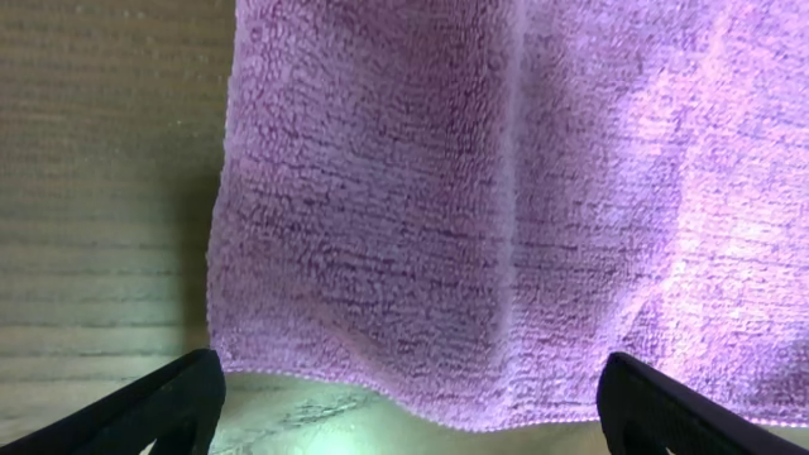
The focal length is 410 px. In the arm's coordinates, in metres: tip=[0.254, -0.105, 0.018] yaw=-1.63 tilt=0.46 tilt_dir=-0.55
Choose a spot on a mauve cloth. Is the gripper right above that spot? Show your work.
Mauve cloth: pixel (512, 202)
Going straight down, the gripper lands at: (384, 338)
Gap right in the picture: about 0.041 m
Gap up in the picture: about 0.039 m
Picture right, in the arm's axes = (cos(yaw), sin(yaw)) = (cos(-1.63), sin(-1.63)) = (-0.059, -0.998)
Picture up, in the arm's axes = (-sin(yaw), cos(yaw)) = (0.998, -0.059)
Move = gap right * picture right + gap up * picture up = 0.041 * (-0.059, -0.998) + 0.039 * (0.998, -0.059) = (0.037, -0.043) m
Goal = tip + move = (0.254, -0.105) + (0.037, -0.043) = (0.291, -0.148) m
Length of the move = sqrt(0.037^2 + (-0.043)^2) = 0.057 m
Lined up (within 0.02 m)? 0.057 >= 0.02, so no
